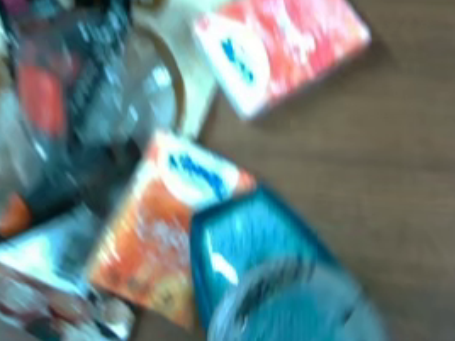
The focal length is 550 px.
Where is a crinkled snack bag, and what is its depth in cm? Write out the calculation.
Location: (187, 178)
Edge pixels: (136, 303), (206, 151)
Span in pixels = √((206 − 136)² + (303 − 151)²) = 167 px
Physical span ≈ 7.1 cm
Depth = focal length × physical span ÷ span in pixels = 550 × 7.1 ÷ 167 = 23.4 cm
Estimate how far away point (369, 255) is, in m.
0.259
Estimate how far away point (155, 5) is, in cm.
29.2
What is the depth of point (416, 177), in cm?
26.6
